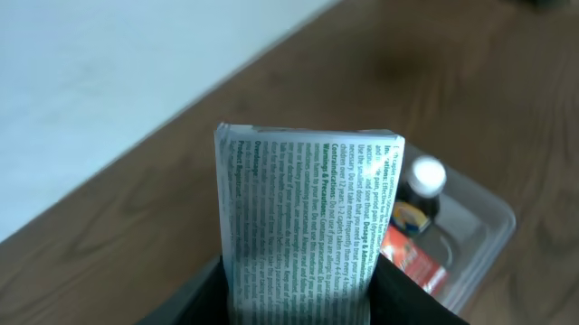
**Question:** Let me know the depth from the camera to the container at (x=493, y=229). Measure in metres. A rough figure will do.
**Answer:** 0.26 metres

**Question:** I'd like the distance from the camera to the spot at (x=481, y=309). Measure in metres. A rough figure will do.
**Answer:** 0.30 metres

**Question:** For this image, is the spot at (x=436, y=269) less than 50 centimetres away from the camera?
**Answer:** yes

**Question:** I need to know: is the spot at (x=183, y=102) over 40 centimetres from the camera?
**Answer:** yes

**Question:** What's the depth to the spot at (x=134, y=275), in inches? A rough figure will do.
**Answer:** 15 inches

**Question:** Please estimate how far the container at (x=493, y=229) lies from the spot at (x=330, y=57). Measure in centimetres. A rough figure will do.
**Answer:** 41 centimetres

